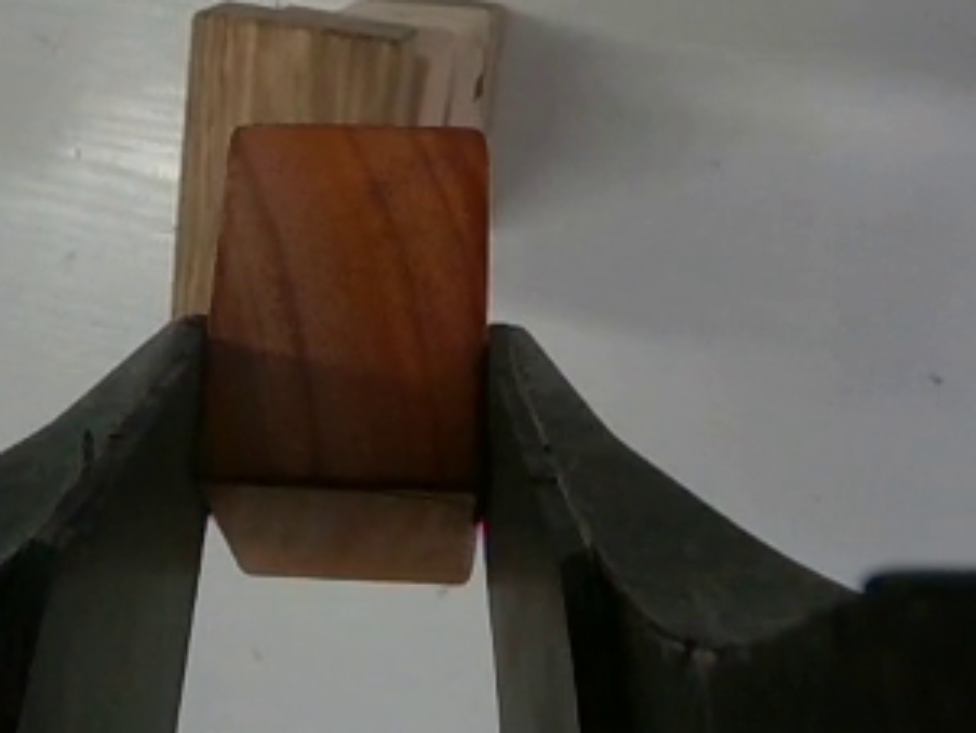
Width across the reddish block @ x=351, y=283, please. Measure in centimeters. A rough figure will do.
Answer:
Approximately 3 cm.
